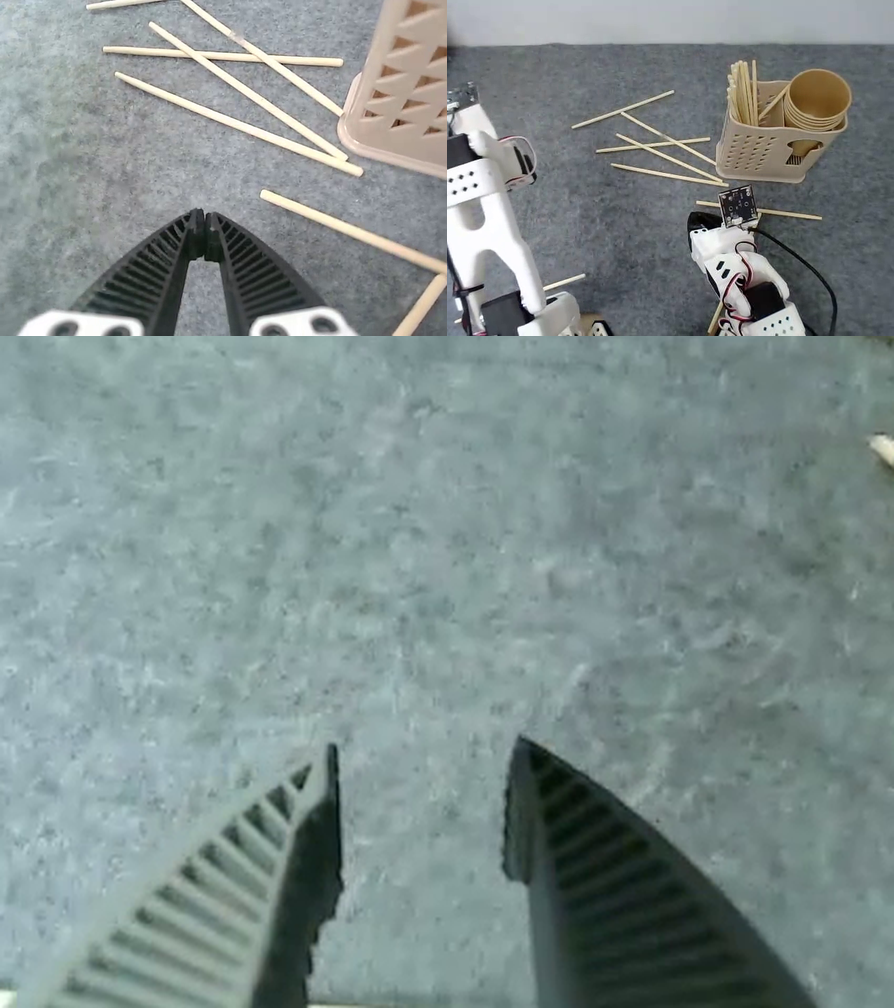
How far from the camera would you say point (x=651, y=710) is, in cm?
25.7 centimetres
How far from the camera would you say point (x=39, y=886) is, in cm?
25.2 centimetres
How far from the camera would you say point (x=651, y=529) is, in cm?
24.7 centimetres
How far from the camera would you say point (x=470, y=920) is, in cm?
26.5 centimetres
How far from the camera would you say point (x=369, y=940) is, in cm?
26.3 centimetres
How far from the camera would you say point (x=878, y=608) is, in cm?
25.6 centimetres
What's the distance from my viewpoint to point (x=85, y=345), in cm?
22.5 centimetres
